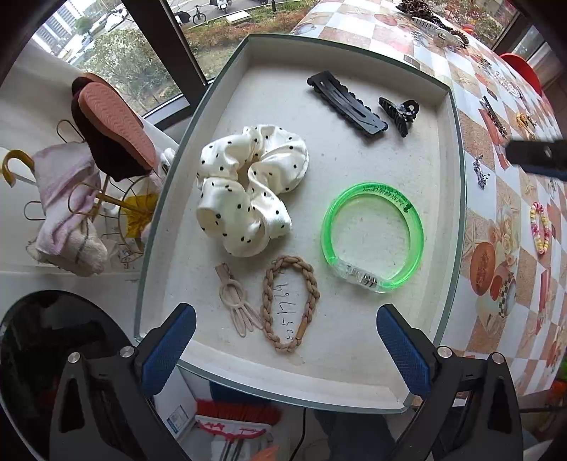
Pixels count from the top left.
camera range to the spot at pixel [399, 200] ... 143 mm
the spot at pixel [396, 232] camera range ... 151 mm
est. distance the spot at pixel [411, 312] to the spot at pixel [352, 200] ... 100 mm
the spot at pixel [352, 200] depth estimate ... 154 mm
the spot at pixel [288, 263] camera distance ... 150 mm
the spot at pixel [461, 181] → the spot at pixel [399, 200] length ... 59 mm
d(the spot at pixel [392, 216], the spot at pixel [288, 263]) ... 86 mm
